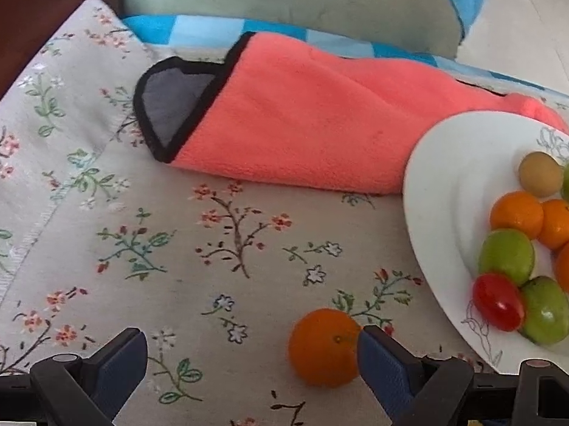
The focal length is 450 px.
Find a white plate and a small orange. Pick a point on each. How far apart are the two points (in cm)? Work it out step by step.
White plate: at (464, 164), depth ~ 25.4 cm
Small orange: at (322, 342), depth ~ 17.4 cm
Difference in the image plane ~ 13.1 cm
Depth difference = 25.4 - 17.4 = 8.0 cm
Total distance = sqrt(difference in the image plane**2 + depth difference**2) = sqrt(13.1**2 + 8.0**2) = 15.3 cm
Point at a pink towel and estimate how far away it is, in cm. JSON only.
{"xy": [285, 112], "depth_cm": 24.5}
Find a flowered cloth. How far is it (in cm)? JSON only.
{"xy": [56, 238], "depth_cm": 22.7}
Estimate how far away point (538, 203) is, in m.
0.213
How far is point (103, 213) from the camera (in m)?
0.237
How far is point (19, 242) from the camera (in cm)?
22.0
